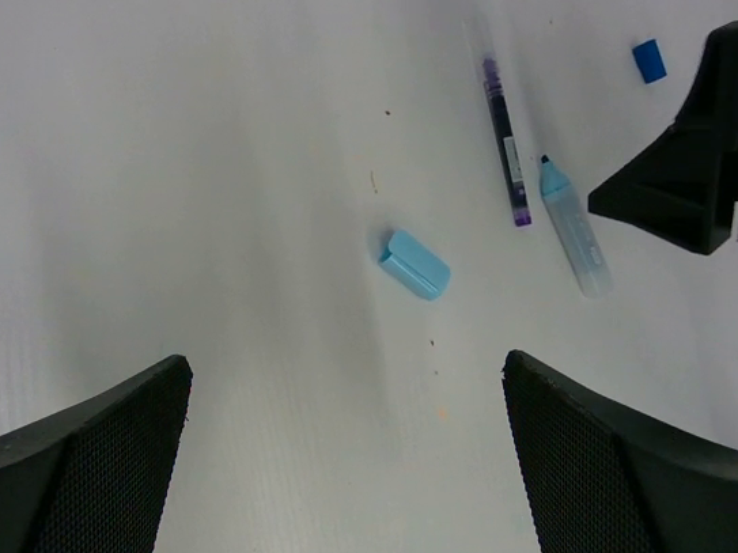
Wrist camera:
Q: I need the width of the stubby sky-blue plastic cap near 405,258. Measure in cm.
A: 2.2 cm
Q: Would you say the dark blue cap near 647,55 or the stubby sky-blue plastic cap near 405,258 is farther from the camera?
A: the dark blue cap
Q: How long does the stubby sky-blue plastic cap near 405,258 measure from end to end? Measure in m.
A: 0.042 m
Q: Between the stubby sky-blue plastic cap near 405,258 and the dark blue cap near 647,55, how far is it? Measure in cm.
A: 30.2 cm
